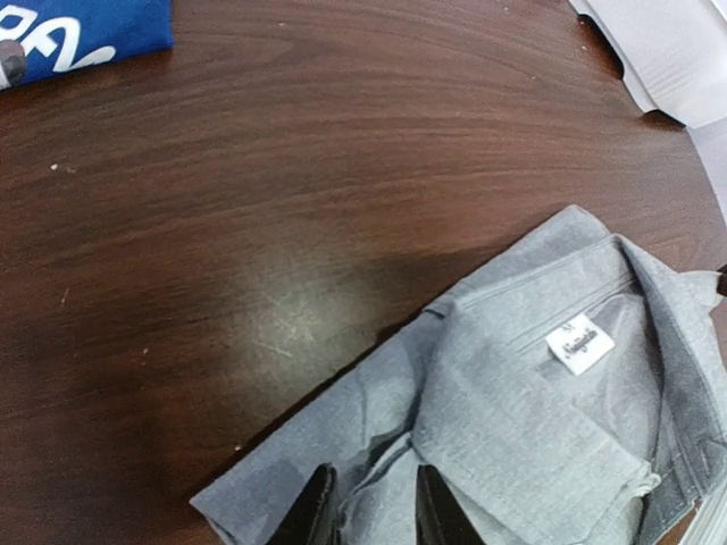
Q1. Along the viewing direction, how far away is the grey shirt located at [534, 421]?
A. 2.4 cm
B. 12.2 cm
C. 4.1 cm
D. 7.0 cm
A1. B

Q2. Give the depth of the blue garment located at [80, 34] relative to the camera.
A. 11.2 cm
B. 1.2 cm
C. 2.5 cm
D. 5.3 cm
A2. A

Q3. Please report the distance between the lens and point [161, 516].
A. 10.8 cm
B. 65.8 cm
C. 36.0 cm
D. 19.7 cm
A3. A

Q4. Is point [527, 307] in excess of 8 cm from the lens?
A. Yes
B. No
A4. A

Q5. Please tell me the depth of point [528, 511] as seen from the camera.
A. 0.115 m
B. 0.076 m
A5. A

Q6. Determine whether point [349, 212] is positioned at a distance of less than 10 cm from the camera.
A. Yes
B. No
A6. B

